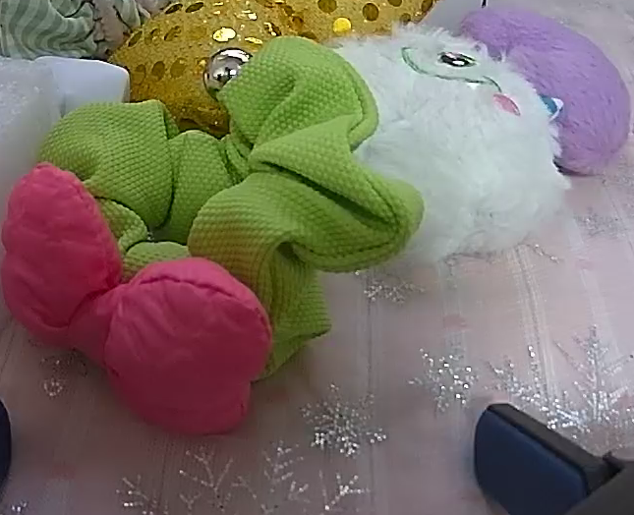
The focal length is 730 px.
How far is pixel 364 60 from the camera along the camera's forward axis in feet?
0.676

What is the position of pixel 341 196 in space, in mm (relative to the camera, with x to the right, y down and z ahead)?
(5, -12, 138)

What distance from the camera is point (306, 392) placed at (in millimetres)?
163

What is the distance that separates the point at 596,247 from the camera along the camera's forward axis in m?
0.213

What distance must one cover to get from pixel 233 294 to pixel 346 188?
0.029 metres

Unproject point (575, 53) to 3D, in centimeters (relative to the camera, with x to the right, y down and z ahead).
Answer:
(8.9, -6.8, 23.3)

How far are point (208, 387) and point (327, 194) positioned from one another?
0.043 m

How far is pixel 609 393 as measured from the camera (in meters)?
0.171

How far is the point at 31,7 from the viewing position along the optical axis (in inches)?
7.89

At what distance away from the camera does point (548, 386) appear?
17.1cm

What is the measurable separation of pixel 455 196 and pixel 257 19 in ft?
0.263

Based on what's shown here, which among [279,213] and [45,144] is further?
[45,144]

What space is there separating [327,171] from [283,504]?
66 millimetres

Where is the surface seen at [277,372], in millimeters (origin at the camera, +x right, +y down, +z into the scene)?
(-9, 26, 166)

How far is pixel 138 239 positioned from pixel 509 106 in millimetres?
108

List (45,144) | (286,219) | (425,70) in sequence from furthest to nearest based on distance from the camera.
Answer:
1. (425,70)
2. (45,144)
3. (286,219)

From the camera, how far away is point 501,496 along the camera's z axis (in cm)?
13.0

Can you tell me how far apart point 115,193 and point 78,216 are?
0.021 meters

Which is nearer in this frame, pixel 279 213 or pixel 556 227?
pixel 279 213

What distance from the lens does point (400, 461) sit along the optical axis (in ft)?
0.500

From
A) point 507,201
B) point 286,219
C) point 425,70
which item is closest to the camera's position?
point 286,219

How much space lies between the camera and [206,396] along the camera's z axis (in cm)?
13.5

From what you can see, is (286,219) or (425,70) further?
(425,70)
